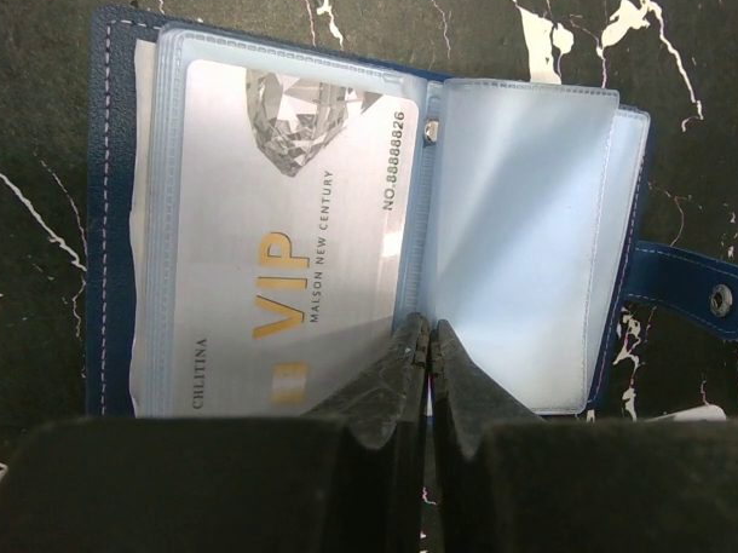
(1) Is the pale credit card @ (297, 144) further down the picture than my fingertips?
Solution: No
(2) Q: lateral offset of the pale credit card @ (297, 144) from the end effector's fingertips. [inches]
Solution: Left 1.3 inches
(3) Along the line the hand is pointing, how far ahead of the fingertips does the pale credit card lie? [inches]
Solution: ~1.0 inches
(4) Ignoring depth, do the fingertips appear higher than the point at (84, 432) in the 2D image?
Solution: Yes
